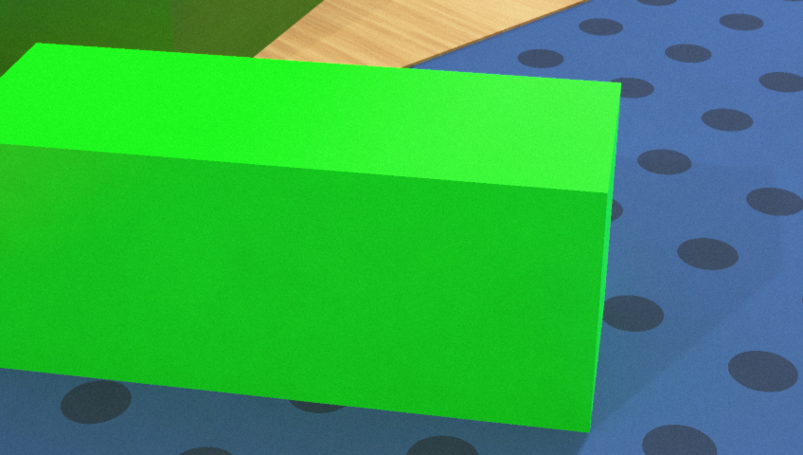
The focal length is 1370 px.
distance from camera to the block at pixel [308, 230]?
A) 16.5 cm B) 46.4 cm C) 9.8 cm D) 27.6 cm
D)
Judge whether pixel [88, 60] lies more than 70 cm away from the camera.
A) Yes B) No
B)
From the camera, how far is pixel [223, 39]?
A) 43.4 cm B) 89.4 cm
A)
Check if pixel [623, 210] is closer to camera than pixel [423, 365].
A) Yes B) No
B)
Say the depth of pixel [150, 28].
A) 19.9 cm B) 40.7 cm C) 83.3 cm
B)
